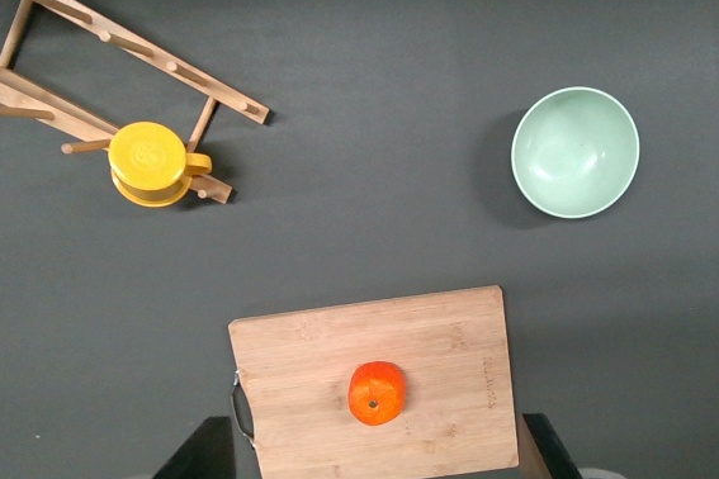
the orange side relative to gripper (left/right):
left
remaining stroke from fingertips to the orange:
375 mm
